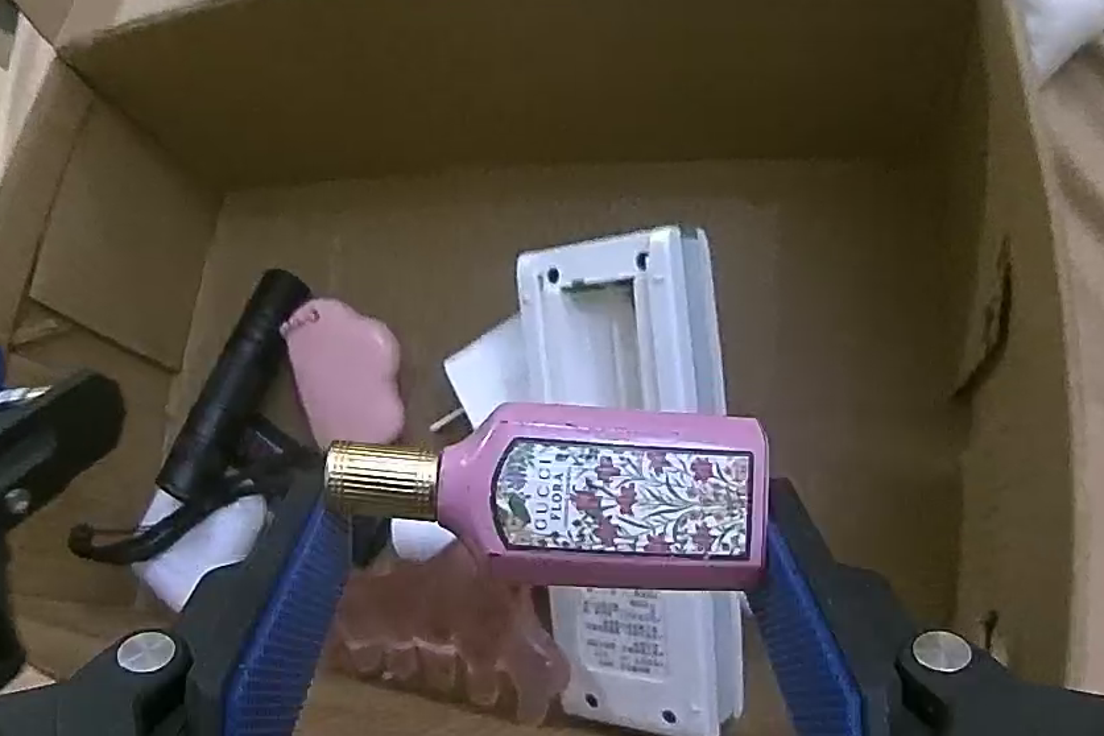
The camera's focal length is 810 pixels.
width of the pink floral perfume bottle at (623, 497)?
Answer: approximately 2.5 centimetres
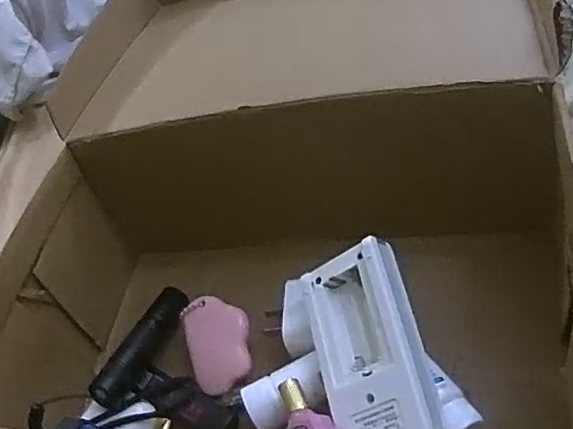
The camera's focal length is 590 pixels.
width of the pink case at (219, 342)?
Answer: approximately 3.5 centimetres
